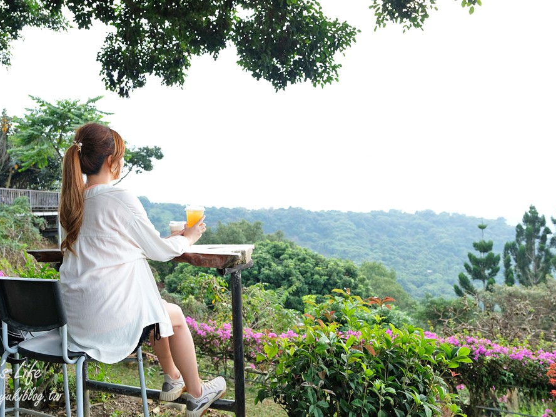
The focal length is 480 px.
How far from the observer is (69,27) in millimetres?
6600

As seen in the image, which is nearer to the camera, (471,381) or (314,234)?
(471,381)

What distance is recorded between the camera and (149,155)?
17.6 metres

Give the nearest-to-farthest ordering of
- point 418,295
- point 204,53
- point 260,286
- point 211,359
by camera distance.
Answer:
point 211,359, point 260,286, point 204,53, point 418,295

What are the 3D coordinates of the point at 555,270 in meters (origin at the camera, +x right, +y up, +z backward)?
(6.67, -1.49, -11.70)

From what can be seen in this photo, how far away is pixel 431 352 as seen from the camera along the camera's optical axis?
1285mm

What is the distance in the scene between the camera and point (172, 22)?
523 cm

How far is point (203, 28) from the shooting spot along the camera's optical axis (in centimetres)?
560

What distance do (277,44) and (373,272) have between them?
1120 cm

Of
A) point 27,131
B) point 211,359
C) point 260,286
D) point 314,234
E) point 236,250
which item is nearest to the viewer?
point 236,250

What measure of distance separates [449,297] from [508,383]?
11.1m

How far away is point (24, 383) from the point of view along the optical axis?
180 cm

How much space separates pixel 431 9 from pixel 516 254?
9025mm

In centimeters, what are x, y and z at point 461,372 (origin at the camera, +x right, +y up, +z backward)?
(86, -78, -229)

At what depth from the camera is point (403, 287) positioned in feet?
59.2

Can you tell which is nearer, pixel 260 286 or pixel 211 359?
pixel 211 359

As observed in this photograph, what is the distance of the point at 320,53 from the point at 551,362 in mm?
4755

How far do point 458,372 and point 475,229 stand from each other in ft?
77.7

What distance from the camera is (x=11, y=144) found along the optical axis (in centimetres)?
1620

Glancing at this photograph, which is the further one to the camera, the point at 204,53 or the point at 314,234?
the point at 314,234

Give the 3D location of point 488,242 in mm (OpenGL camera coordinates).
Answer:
(5333, -874, -12312)

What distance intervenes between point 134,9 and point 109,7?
0.96ft

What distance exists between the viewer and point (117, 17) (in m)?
5.20
